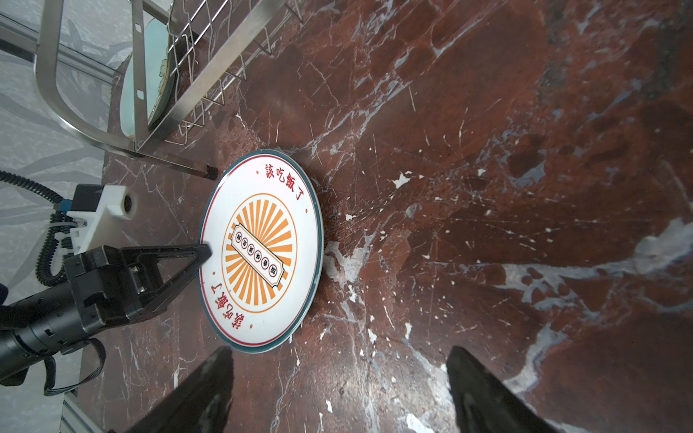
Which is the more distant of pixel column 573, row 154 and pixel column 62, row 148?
pixel column 62, row 148
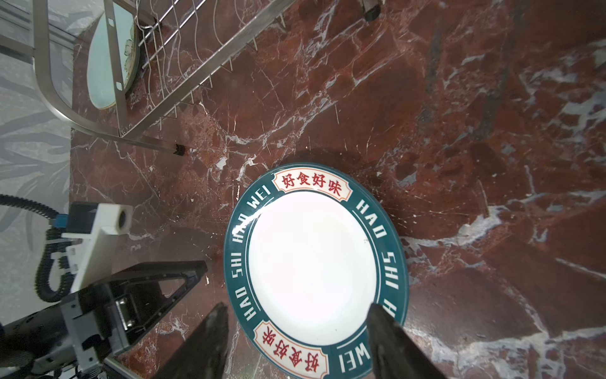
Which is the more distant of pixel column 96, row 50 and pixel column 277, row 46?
pixel column 96, row 50
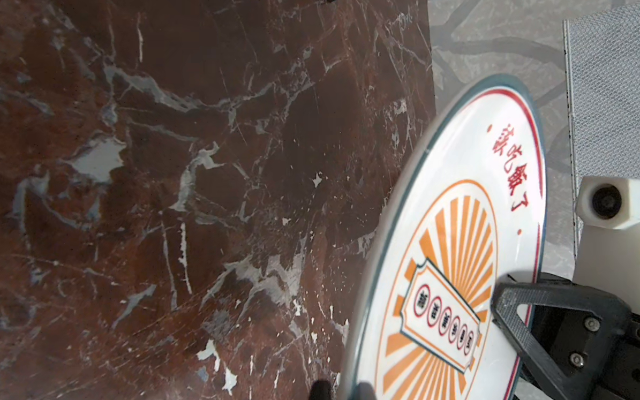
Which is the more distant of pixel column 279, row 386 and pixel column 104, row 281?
pixel column 279, row 386
